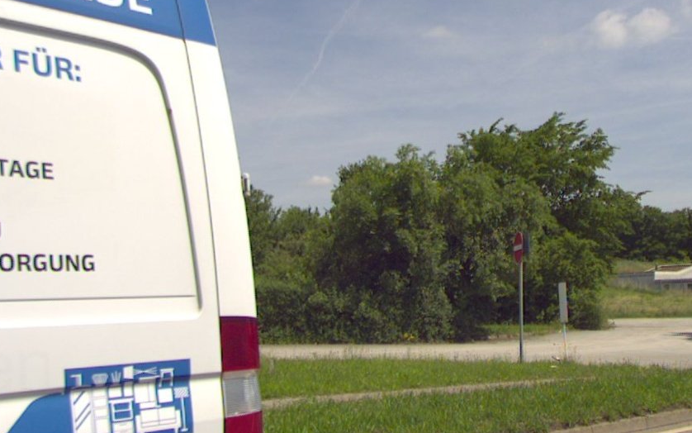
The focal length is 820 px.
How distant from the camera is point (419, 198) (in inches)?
1006

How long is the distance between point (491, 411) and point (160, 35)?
644 centimetres

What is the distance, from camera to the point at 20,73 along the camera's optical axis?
7.32 ft

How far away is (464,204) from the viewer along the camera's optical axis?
82.8ft

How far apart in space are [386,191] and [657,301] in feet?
173

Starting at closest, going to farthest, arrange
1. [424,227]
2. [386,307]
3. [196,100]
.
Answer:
[196,100]
[386,307]
[424,227]

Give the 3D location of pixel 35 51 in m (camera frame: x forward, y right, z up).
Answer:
(2.27, -0.83, 0.42)

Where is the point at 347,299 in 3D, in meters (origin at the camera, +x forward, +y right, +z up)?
(23.90, 0.04, -2.37)

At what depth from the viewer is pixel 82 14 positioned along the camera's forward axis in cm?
236

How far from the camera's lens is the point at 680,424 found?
8987mm

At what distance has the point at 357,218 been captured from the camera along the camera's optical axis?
24.2 metres

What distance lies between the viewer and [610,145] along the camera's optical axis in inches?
1507

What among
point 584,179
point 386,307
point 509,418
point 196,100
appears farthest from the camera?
point 584,179

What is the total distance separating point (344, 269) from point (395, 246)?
240 centimetres

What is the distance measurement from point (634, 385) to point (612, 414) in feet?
4.76

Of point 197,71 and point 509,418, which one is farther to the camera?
point 509,418

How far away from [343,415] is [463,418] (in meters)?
1.15

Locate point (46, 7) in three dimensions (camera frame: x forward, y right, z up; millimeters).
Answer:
(2298, -811, 538)

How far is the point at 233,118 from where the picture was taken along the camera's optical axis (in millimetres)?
2632

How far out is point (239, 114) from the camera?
104 inches

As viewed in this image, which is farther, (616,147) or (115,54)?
(616,147)

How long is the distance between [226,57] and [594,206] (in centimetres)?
3740

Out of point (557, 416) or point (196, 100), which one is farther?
point (557, 416)
